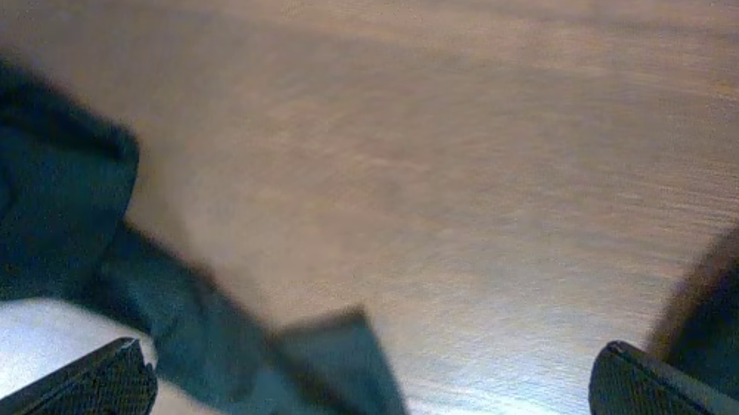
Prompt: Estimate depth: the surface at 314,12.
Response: In this image, the depth of the surface at 314,12 is roughly 14.5 inches.

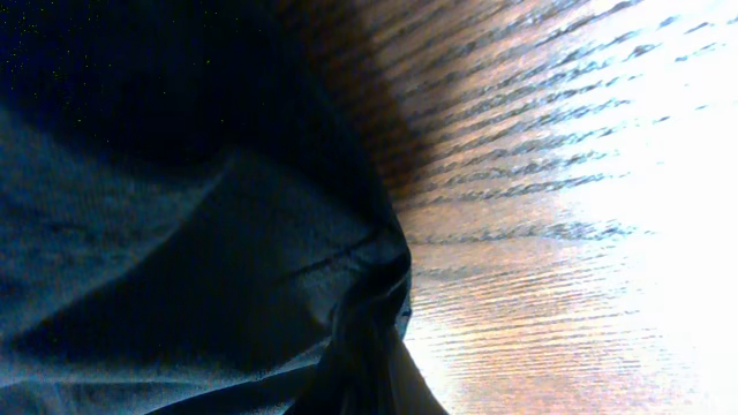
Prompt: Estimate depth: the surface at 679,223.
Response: In this image, the depth of the surface at 679,223 is roughly 2.5 inches.

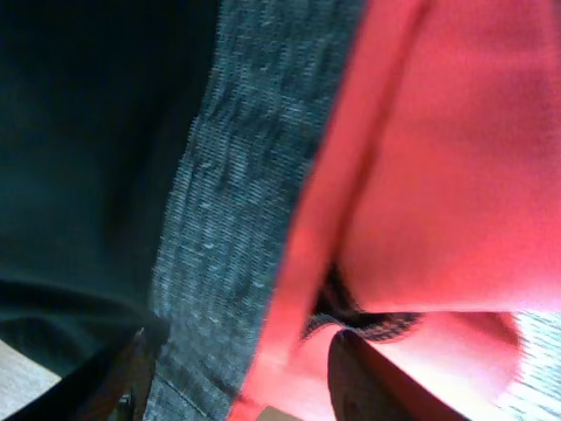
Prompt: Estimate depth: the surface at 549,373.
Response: In this image, the depth of the surface at 549,373 is roughly 6.5 inches.

